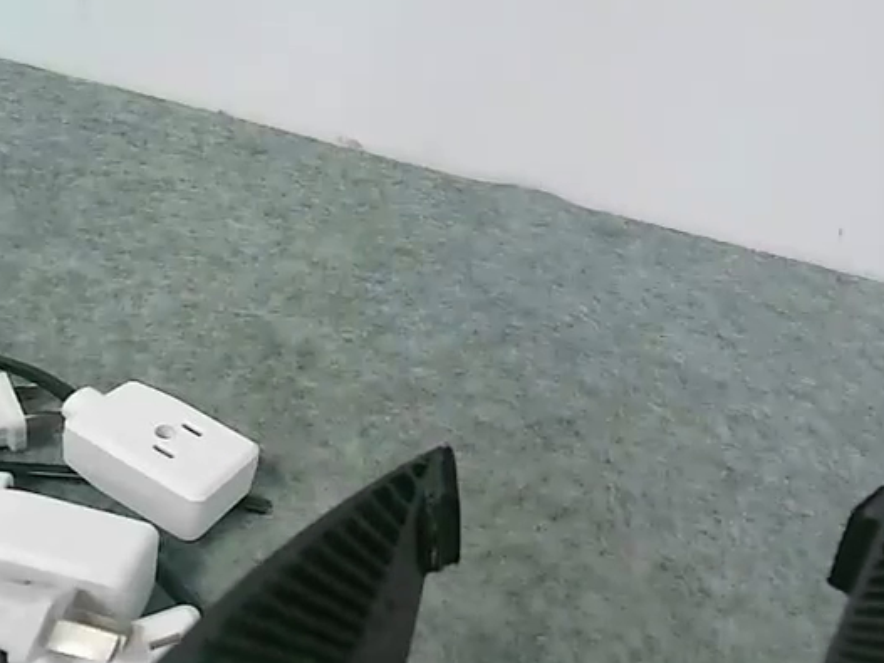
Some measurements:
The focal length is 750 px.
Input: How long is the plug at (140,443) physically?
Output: 55 mm.
